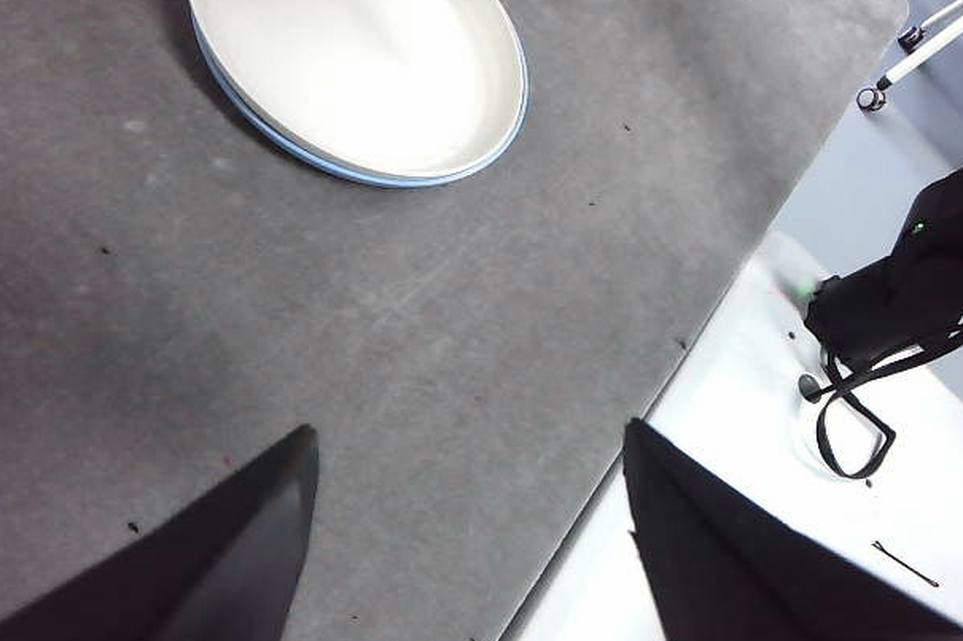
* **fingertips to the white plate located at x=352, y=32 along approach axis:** 35.8 centimetres.
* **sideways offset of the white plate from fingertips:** Left by 7.5 centimetres.
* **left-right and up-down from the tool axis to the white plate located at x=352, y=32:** Left by 7.5 centimetres / up by 5.2 centimetres.
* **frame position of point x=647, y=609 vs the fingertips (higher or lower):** Lower.
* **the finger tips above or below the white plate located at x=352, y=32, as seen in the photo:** Below.
